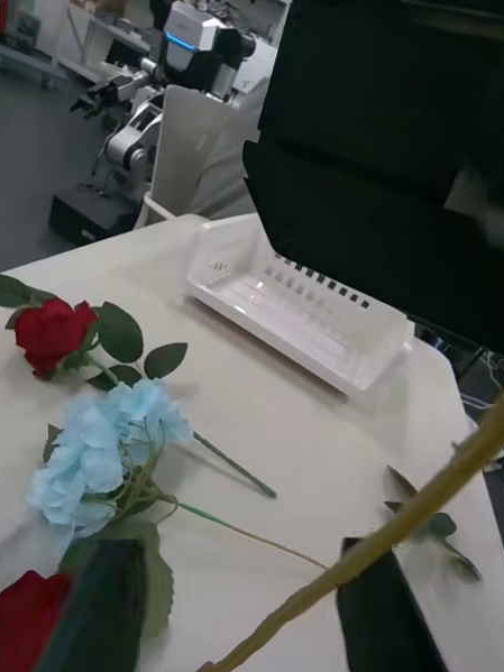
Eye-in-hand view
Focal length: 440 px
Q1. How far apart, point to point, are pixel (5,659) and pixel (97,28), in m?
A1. 6.621 m

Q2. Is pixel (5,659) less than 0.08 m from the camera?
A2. no

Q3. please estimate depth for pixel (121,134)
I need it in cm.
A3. 204.5 cm

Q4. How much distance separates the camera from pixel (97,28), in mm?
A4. 5245 mm

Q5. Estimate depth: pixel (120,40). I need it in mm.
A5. 5283 mm

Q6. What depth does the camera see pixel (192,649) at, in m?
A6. 0.304 m

